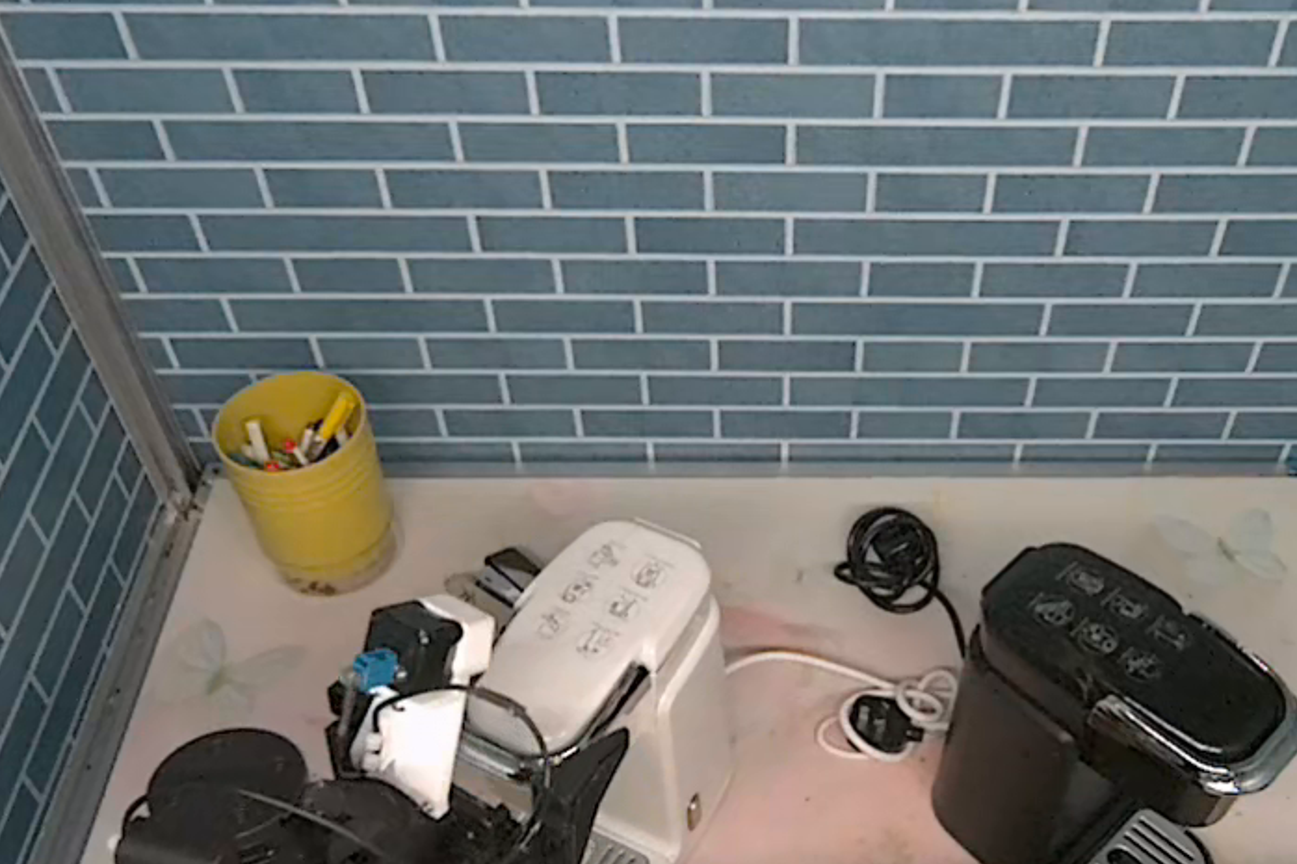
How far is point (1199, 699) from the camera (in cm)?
82.1
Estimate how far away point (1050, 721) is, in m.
0.84
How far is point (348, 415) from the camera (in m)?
1.08
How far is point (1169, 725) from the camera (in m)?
0.78
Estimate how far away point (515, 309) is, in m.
1.13
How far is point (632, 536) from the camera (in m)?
0.88
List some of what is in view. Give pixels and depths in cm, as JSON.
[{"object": "yellow pen cup", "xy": [303, 459], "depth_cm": 103.9}]
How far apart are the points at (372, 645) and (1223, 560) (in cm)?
82.7
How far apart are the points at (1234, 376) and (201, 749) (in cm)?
94.6
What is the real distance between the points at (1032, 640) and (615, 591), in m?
0.26
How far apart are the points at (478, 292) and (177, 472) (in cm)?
35.1
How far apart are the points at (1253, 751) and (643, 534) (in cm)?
39.4
